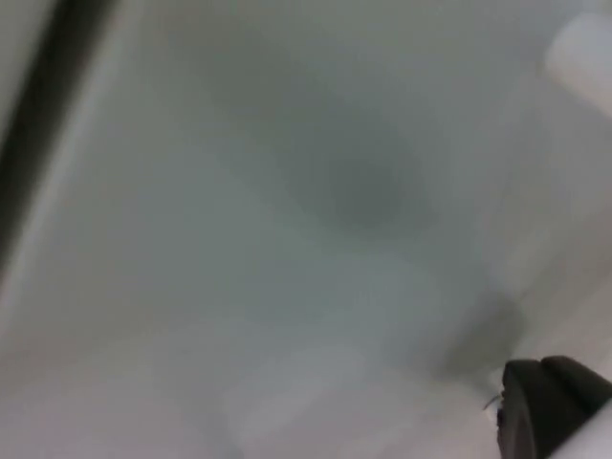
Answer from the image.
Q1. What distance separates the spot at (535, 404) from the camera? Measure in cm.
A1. Around 9.8 centimeters

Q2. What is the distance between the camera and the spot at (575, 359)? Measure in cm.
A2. Around 14.4 centimeters

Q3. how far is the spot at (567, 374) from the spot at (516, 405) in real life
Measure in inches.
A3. Around 0.4 inches

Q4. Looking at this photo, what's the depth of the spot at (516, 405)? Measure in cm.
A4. Around 10.8 centimeters

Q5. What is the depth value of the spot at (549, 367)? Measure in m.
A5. Around 0.112 meters

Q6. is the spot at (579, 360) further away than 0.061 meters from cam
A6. Yes

